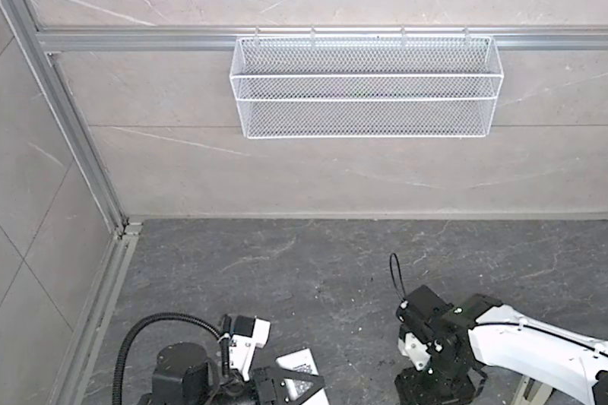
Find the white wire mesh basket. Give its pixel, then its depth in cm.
(313, 73), 93.5 cm
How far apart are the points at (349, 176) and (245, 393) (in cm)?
61.0
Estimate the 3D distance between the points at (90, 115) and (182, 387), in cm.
69.9
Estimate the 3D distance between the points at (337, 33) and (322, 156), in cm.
28.3
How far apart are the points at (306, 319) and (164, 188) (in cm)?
44.2
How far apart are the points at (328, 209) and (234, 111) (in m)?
0.389
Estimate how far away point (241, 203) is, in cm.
123.7
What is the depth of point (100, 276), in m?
1.193
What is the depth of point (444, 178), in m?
1.186
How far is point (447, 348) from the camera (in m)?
0.689
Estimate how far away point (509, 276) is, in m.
1.134
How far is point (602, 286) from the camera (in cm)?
111.8
